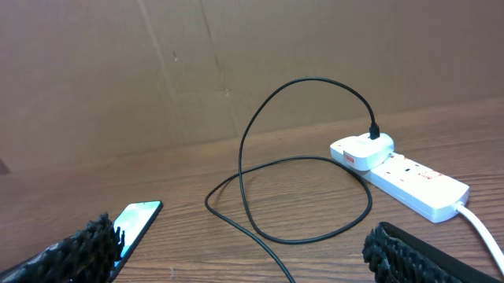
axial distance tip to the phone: 27 centimetres.
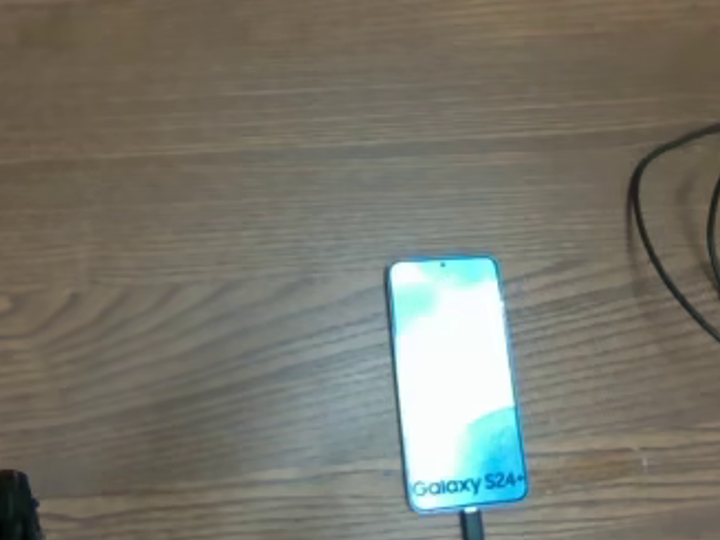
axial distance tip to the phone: 29 centimetres.
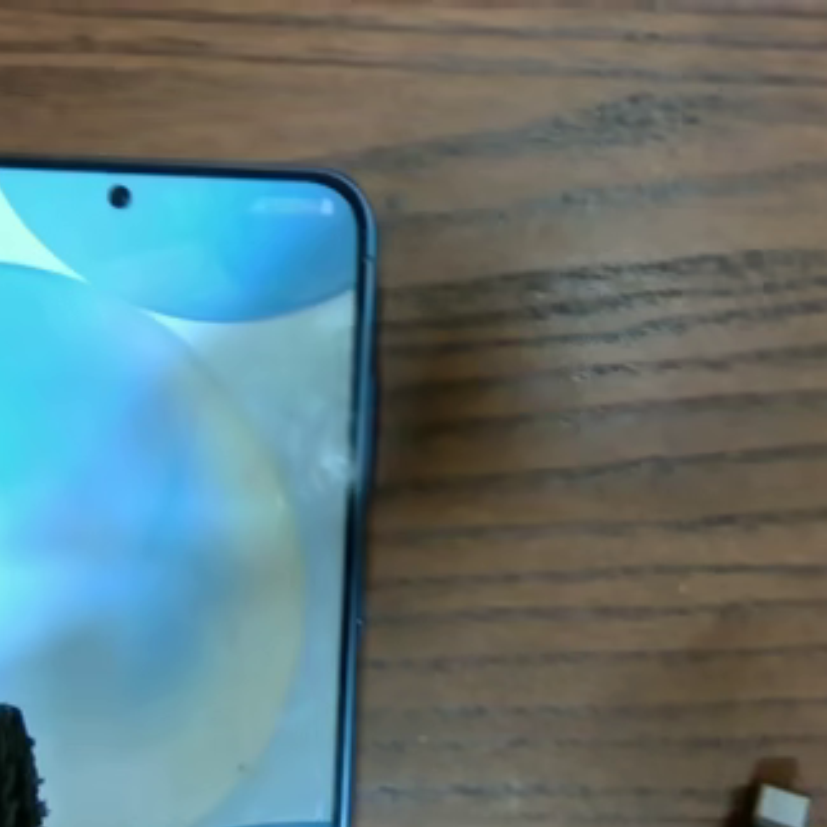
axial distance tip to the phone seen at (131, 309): 5 centimetres.
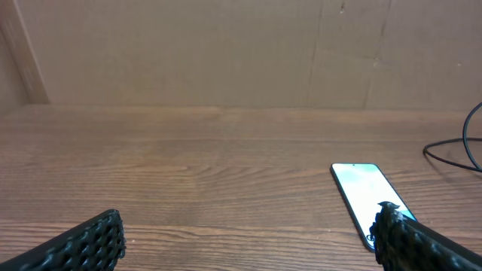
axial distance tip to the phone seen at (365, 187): 21 centimetres.
